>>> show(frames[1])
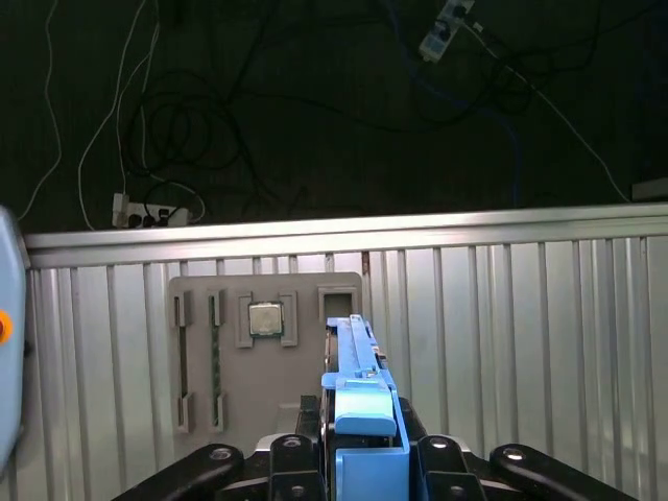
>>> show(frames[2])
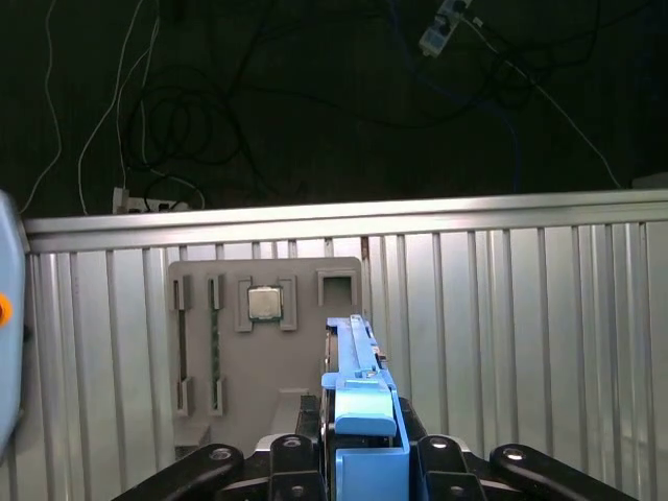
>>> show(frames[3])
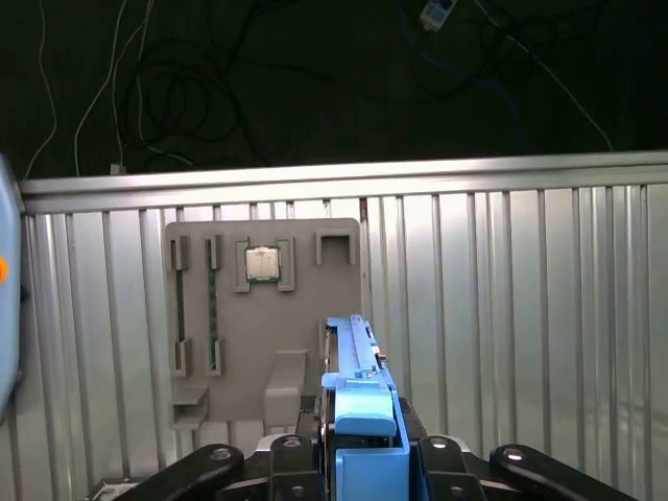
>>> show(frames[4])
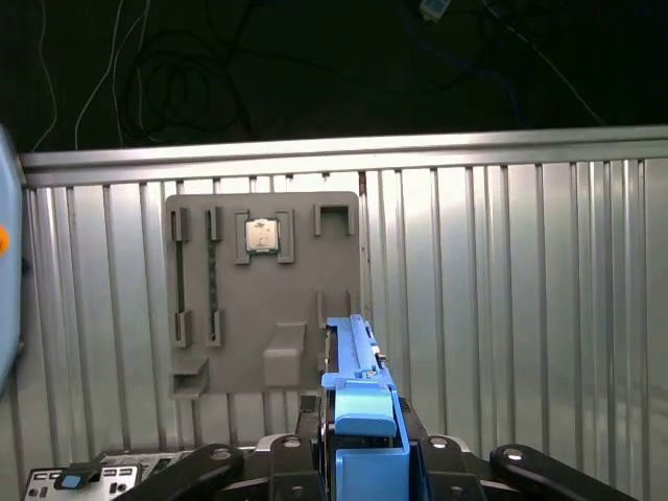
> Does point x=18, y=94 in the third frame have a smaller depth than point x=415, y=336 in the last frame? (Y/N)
N
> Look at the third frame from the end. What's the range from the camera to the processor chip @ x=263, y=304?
0.43 m
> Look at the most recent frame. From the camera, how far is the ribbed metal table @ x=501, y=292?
0.47 m
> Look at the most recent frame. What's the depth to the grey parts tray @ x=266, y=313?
0.45 m
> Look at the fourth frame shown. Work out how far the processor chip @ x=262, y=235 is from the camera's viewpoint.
0.43 m
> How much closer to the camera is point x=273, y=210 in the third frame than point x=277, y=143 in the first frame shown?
0.82 m
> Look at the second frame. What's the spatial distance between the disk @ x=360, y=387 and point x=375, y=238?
0.33 m
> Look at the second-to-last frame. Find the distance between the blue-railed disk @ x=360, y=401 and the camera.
0.13 m
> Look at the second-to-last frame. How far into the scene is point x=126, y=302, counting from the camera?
0.45 m
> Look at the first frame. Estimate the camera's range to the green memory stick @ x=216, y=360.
0.44 m
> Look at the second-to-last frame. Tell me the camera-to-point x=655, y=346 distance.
0.47 m
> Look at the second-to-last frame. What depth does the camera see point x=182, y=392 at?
0.43 m
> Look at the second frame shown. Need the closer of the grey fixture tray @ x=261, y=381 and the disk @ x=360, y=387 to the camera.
The disk
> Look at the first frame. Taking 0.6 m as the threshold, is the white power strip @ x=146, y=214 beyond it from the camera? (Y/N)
Y
